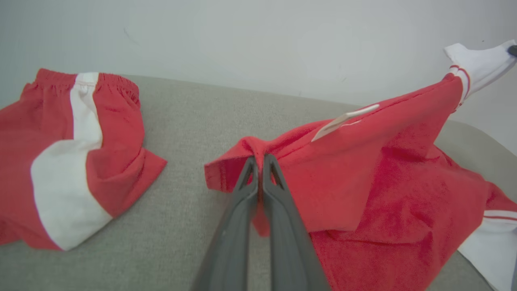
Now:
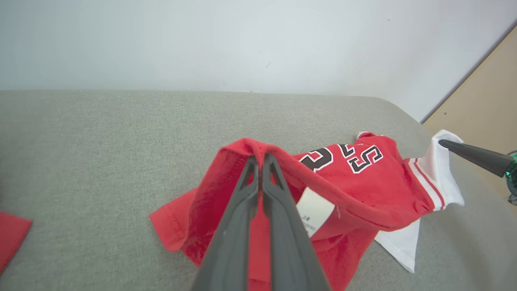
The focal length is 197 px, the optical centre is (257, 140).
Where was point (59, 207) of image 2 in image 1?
[186, 156]
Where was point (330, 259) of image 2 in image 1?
[415, 261]
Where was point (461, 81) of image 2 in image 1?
out of view
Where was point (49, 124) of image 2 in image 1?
[177, 100]
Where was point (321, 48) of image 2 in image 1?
[405, 66]
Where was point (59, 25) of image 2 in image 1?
[183, 33]
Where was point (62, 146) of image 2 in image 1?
[187, 116]
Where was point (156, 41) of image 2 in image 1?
[251, 51]
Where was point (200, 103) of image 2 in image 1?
[286, 102]
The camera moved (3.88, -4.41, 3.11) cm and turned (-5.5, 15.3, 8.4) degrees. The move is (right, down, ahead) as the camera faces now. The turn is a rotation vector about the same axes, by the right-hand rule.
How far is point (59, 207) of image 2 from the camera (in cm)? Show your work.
In image 1: (186, 156)
Lens distortion: too large to triangulate
Depth by eye ≈ 16.2 cm
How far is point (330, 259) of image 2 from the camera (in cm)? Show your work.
In image 1: (415, 261)
Lens distortion: too large to triangulate
Depth by eye ≈ 20.0 cm
